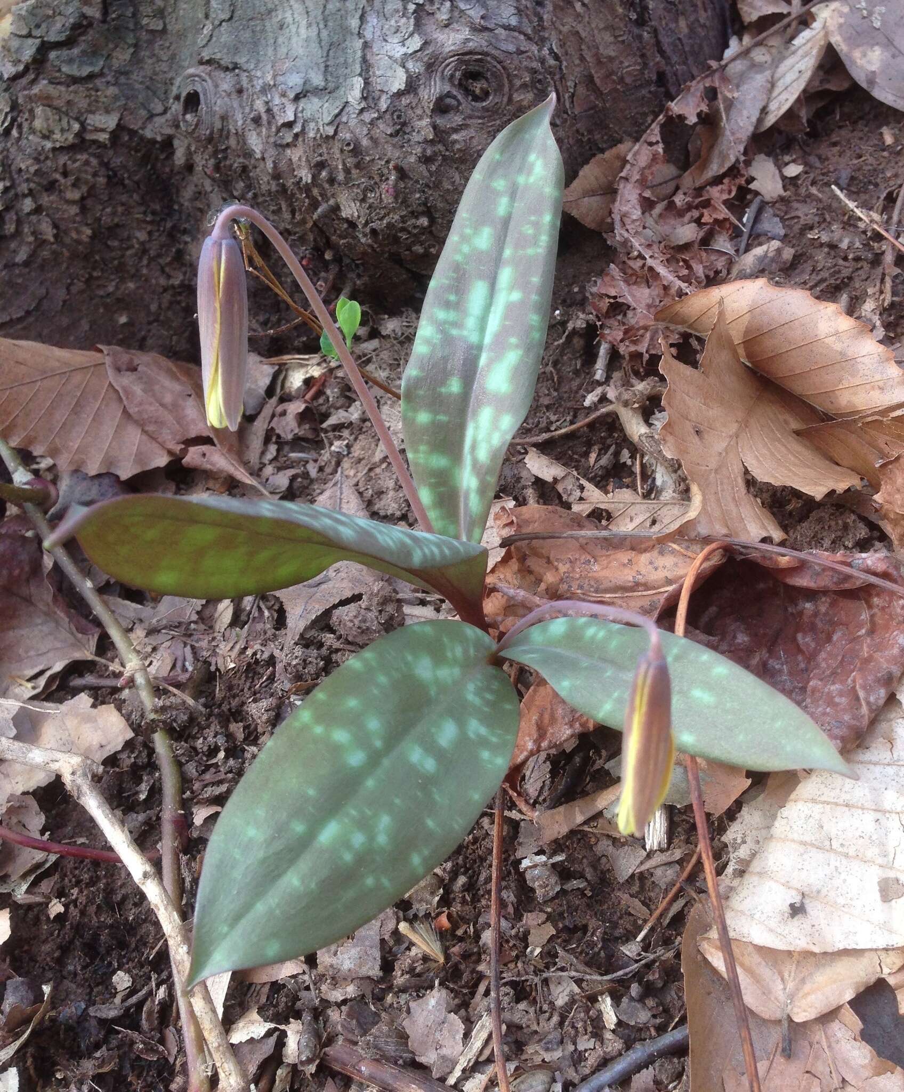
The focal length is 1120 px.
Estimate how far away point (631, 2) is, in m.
0.262
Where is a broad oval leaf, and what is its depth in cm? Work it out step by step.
Pixel: (484, 326)
Edge pixels: (438, 529), (533, 109)
Span in the image = √((533 - 438)² + (529 - 109)²) = 431 px
Physical span ≈ 8.3 cm
Depth = focal length · physical span / span in the image = 1120 · 8.3 / 431 = 21.6 cm
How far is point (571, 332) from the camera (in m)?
0.261
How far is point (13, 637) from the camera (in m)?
0.252
